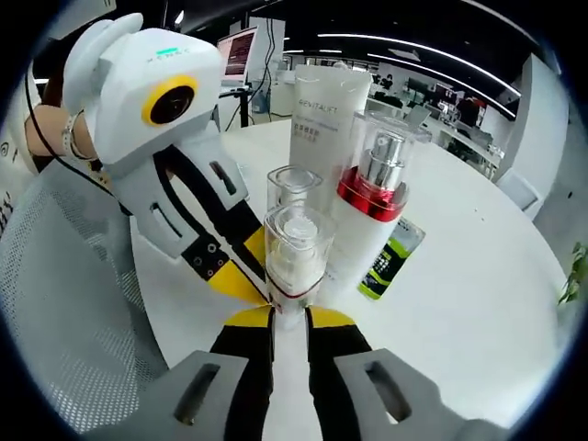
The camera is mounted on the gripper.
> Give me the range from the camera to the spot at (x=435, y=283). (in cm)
19
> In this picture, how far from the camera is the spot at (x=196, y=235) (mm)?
104
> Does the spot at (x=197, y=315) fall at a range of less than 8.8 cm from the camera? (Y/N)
N
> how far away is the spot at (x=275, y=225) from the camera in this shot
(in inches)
3
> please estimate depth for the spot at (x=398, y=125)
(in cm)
8
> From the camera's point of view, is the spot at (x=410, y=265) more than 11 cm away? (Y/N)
Y
